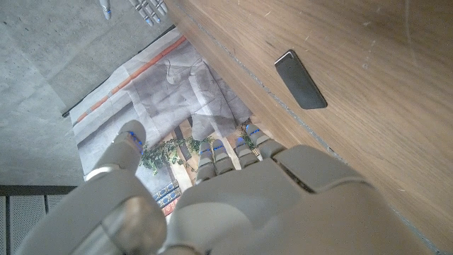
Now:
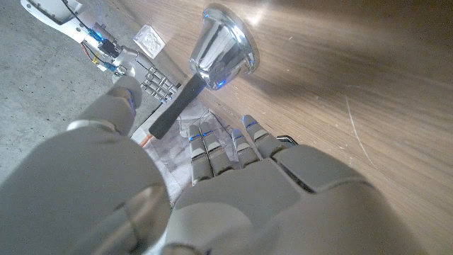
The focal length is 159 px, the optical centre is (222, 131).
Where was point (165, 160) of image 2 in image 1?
[147, 104]
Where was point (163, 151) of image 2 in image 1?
[146, 94]
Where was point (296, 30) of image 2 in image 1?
out of view
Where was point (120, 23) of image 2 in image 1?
out of view
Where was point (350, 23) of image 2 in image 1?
out of view
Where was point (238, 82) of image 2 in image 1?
out of view
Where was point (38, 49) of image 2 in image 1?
out of view
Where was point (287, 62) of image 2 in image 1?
out of view
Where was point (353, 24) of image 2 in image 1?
out of view
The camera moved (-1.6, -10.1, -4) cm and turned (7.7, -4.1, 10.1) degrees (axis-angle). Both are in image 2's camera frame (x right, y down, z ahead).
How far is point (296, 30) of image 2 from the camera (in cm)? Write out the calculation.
Same point in image 1: out of view, so can't triangulate
Depth ≈ 10.2 cm
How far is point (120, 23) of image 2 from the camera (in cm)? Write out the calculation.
Same point in image 1: out of view, so can't triangulate
Depth ≈ 78.6 cm
